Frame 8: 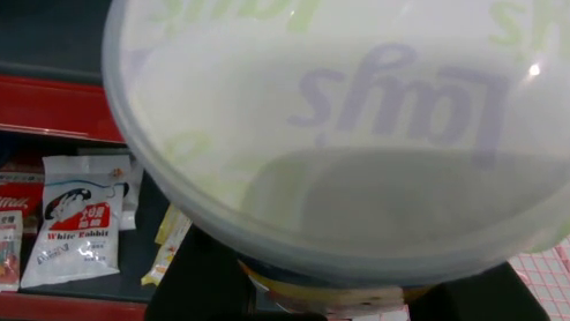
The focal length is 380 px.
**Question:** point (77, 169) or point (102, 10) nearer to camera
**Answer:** point (102, 10)

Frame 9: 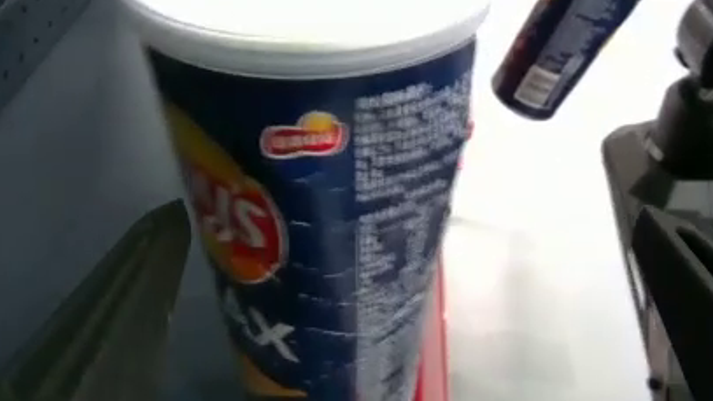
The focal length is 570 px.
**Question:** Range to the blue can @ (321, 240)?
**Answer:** around 131 millimetres

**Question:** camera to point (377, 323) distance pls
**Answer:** around 157 millimetres

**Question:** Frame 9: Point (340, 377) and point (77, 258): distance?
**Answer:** around 216 millimetres

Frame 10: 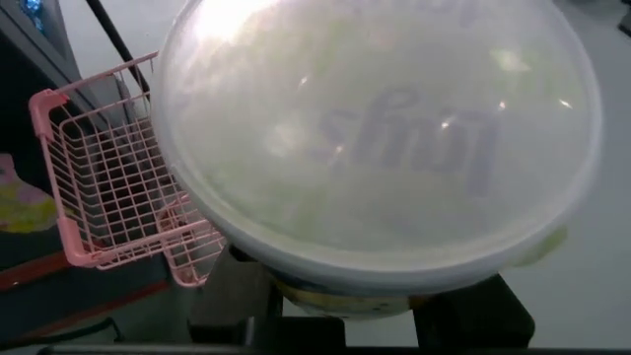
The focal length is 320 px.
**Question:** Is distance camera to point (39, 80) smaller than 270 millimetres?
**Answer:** no

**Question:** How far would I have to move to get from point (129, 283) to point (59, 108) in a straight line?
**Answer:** around 686 millimetres

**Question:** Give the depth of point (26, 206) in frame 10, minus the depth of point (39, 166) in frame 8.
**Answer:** -99 millimetres

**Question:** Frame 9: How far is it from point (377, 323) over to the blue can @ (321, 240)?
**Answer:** around 38 millimetres

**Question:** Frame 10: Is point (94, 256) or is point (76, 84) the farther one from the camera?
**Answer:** point (76, 84)

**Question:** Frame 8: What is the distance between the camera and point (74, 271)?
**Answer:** around 581 millimetres

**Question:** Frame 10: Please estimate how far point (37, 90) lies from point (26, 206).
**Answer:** around 209 millimetres

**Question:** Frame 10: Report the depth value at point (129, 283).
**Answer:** around 1042 millimetres

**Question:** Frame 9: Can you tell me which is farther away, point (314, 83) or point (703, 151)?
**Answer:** point (703, 151)

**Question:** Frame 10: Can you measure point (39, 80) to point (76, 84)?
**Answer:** around 71 millimetres

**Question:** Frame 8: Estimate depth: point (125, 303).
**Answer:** around 575 millimetres

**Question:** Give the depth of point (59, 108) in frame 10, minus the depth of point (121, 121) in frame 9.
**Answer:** 140 millimetres

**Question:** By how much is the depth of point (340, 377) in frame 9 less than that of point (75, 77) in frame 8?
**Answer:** 95 millimetres

